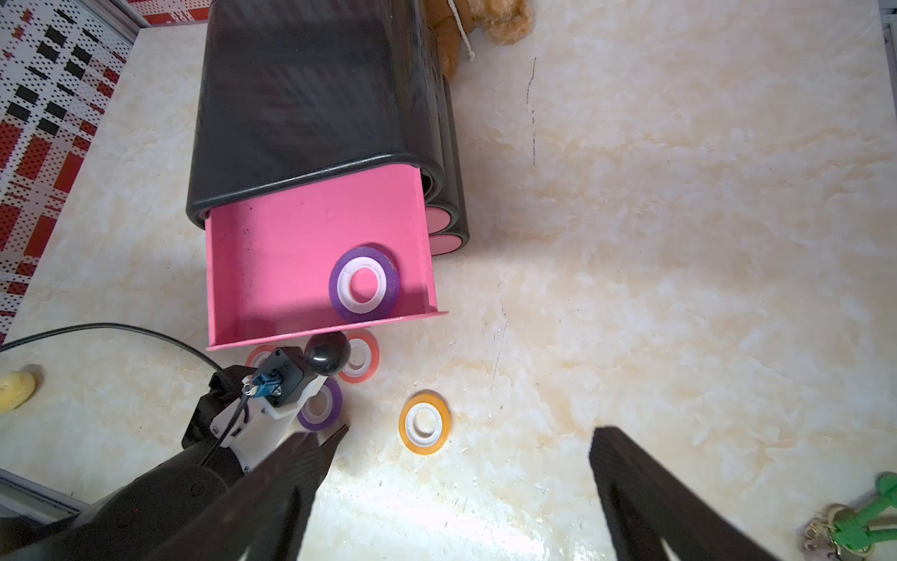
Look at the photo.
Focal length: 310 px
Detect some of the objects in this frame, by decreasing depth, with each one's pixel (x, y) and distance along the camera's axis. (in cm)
red tape roll: [362, 341]; 36.3 cm
yellow object: [419, 443]; 32.4 cm
black pink drawer unit: [272, 81]; 23.8 cm
purple tape roll: [384, 301]; 23.5 cm

